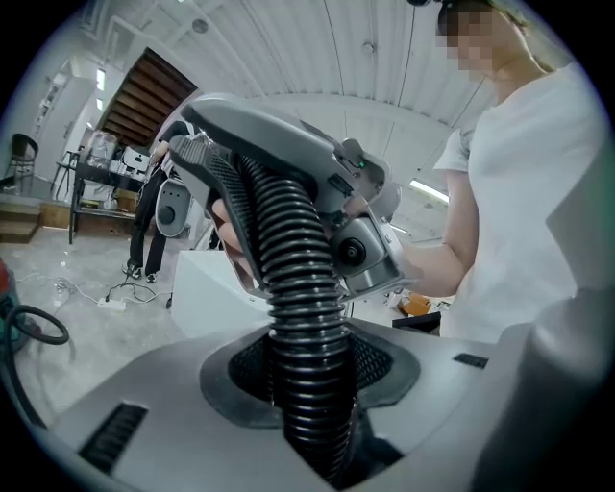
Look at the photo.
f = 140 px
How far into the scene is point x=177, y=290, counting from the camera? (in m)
0.795 m.
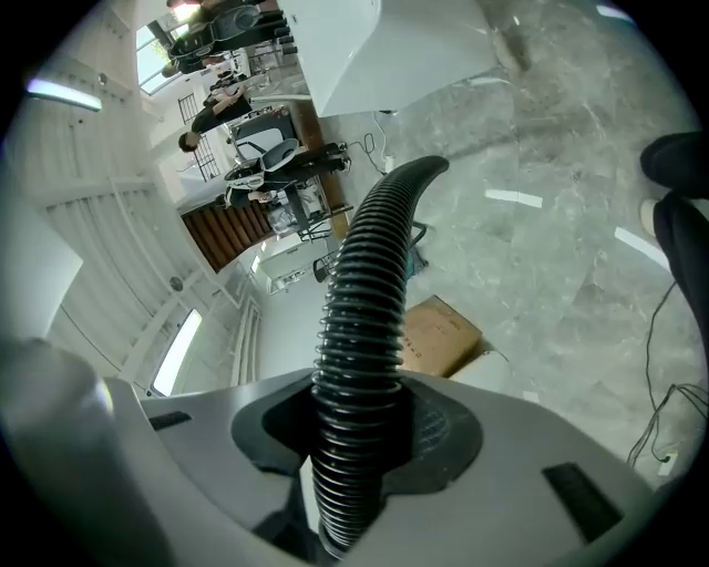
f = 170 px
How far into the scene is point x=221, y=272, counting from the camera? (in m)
2.779 m.
